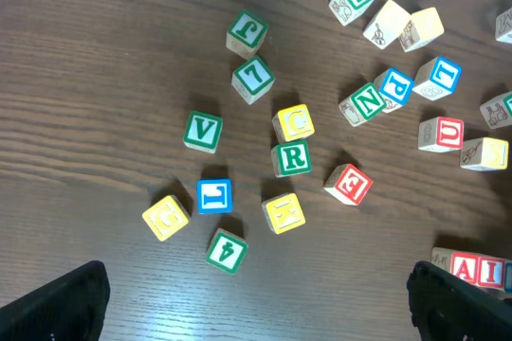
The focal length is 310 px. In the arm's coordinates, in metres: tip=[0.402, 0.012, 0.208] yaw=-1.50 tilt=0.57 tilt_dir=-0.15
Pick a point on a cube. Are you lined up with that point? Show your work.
Cube: pixel (251, 76)
Spot straight below the gripper: (224, 228)
Offset right in the image ≈ 0.022 m
Offset up in the image ≈ 0.142 m
Image right, in the arm's axes = (cos(yaw), sin(yaw)) = (cos(-1.50), sin(-1.50)) = (0.071, -0.997)
Image up, in the arm's axes = (-sin(yaw), cos(yaw)) = (0.997, 0.071)
Move = offset right · image right + offset up · image up = 0.022 · (0.071, -0.997) + 0.142 · (0.997, 0.071) = (0.143, -0.012) m
New position = tip + move = (0.402, 0.012) + (0.143, -0.012) = (0.545, 0.000) m
Length of the move = √(0.143² + (-0.012)²) = 0.144 m
Lined up (within 0.02 m)? 0.144 ≥ 0.02, so no
